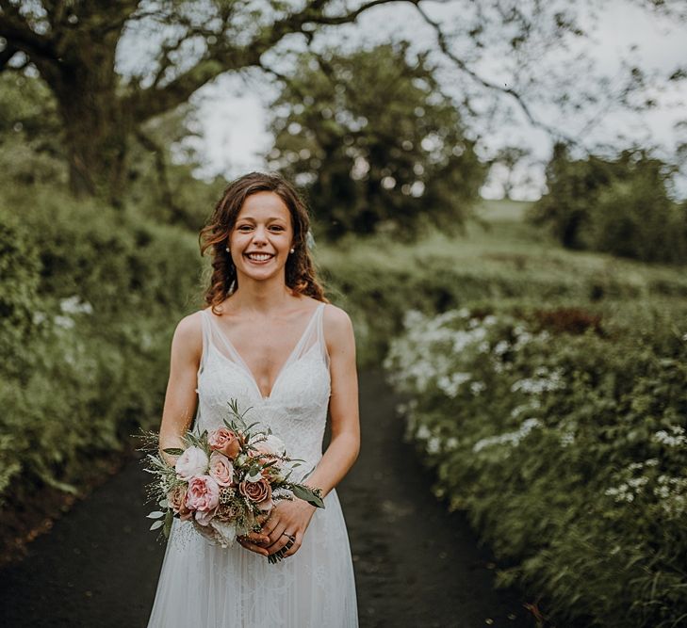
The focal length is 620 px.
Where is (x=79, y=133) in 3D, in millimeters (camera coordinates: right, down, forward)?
(-4036, -2768, 9531)

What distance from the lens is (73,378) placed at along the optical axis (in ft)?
22.1

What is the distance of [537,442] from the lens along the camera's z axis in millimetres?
5516

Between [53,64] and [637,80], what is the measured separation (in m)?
7.54

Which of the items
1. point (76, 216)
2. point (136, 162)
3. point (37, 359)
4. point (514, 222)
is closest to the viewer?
point (37, 359)

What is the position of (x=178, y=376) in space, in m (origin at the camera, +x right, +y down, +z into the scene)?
(-0.68, 0.26, 2.58)

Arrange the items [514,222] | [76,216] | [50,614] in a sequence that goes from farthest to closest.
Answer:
[514,222] → [76,216] → [50,614]

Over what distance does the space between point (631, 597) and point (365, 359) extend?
41.2 ft

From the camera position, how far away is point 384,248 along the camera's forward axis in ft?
73.0

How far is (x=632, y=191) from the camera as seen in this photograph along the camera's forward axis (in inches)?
955

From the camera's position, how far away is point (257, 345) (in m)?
2.61

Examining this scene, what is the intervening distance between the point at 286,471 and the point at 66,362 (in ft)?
17.2

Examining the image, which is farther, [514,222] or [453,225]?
[514,222]

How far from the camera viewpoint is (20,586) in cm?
431

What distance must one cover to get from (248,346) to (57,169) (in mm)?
13666

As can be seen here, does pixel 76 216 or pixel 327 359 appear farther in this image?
pixel 76 216

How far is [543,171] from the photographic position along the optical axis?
956 cm

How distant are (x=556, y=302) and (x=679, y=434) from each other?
25.0 ft

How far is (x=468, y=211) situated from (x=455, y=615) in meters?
16.5

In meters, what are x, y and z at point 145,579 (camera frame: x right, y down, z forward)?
(-1.51, 2.02, 4.75)

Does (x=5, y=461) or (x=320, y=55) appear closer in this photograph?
(x=5, y=461)

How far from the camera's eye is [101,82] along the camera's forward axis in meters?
9.02

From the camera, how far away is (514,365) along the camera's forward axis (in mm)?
6594
